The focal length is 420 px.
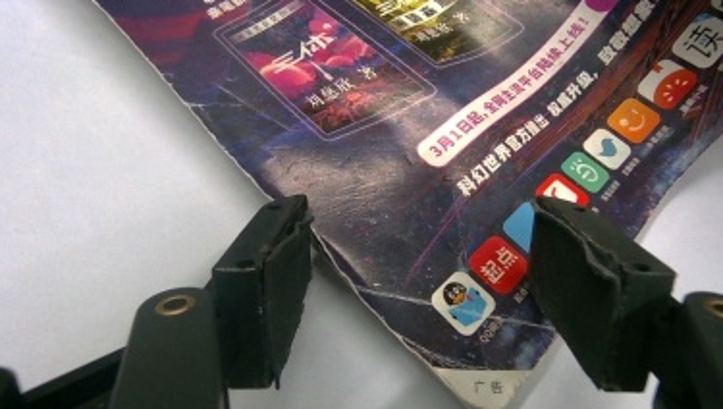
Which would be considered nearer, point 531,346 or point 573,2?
point 531,346

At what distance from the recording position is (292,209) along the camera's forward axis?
0.087m

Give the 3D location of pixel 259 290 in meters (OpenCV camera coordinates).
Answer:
(-0.016, 0.013, 0.065)

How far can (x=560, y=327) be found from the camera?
0.260 feet

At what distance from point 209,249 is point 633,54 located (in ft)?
0.517

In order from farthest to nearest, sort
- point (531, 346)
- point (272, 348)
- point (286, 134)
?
point (286, 134) > point (531, 346) > point (272, 348)

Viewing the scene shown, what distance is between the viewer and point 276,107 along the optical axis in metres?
0.124

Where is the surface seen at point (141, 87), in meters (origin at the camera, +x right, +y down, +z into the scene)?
(-0.069, -0.037, 0.134)

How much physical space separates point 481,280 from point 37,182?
11.9 centimetres

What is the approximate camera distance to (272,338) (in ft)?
0.225

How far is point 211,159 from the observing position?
12.3 cm

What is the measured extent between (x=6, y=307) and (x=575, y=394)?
0.134 metres

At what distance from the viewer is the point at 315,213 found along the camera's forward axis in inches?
4.23

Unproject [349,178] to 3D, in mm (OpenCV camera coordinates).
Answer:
(-3, -7, 114)

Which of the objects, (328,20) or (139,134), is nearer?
(139,134)

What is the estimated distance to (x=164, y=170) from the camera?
120mm

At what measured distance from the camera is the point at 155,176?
0.389 ft

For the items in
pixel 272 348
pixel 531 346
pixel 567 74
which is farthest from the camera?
pixel 567 74

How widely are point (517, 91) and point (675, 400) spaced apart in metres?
0.106

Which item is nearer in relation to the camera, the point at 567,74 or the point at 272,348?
the point at 272,348

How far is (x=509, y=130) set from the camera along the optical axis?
0.128 meters
